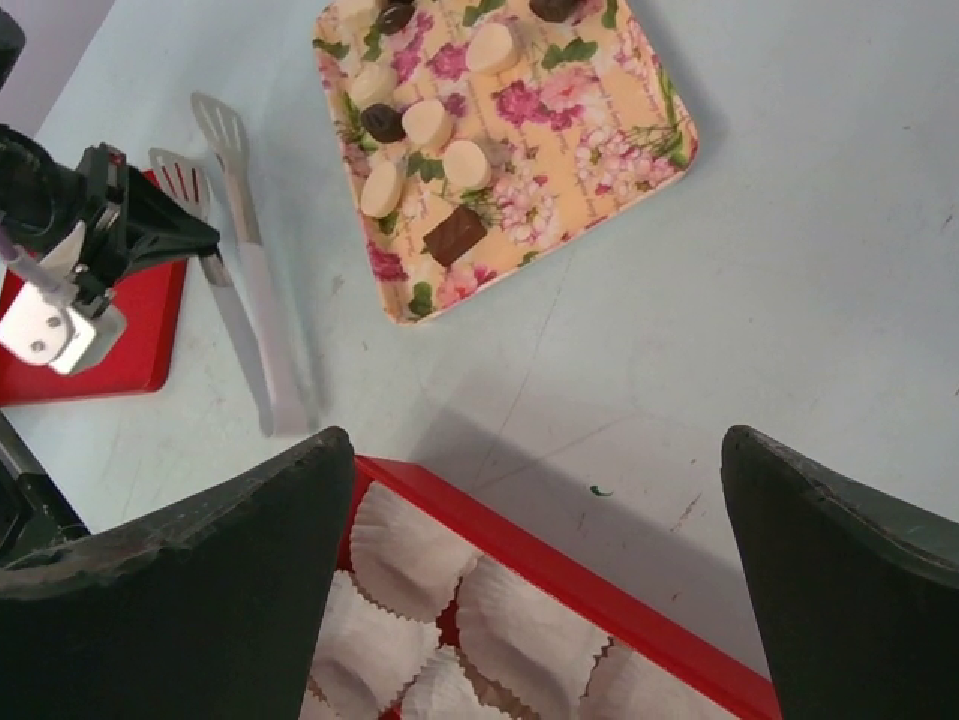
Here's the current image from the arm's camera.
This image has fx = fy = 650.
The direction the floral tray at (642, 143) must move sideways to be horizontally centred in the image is left.
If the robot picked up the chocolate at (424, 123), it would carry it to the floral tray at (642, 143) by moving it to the right in the frame.
